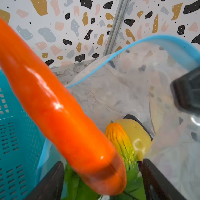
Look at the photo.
the yellow potato at pixel column 137, row 135 offset from the jaw tips along pointing direction ... 113 mm.
the yellow potato at pixel column 137, row 135 L/R of the fingertips ... Right.
